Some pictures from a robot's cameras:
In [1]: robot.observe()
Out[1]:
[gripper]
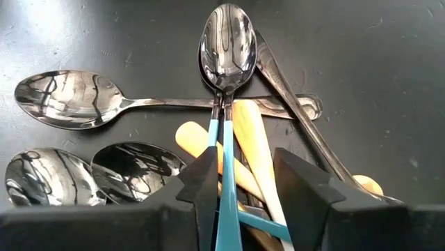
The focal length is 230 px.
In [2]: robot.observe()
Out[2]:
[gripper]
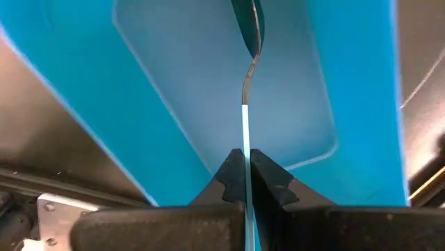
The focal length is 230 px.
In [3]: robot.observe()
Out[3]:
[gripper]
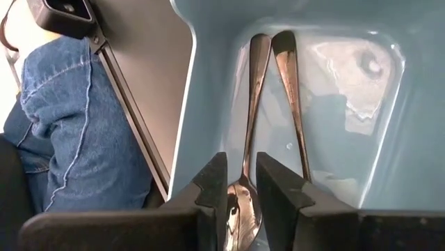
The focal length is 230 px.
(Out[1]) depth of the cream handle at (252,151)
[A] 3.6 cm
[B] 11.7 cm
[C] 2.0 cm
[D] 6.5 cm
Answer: B
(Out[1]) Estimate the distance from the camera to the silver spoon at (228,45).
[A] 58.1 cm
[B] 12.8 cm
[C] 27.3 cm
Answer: B
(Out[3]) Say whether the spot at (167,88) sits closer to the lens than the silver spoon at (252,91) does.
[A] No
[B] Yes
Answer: A
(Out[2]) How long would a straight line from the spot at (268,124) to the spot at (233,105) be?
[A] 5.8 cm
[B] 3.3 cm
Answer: B
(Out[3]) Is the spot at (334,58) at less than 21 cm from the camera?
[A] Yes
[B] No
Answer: A
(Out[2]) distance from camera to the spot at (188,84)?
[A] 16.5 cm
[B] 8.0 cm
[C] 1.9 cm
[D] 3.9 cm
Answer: A
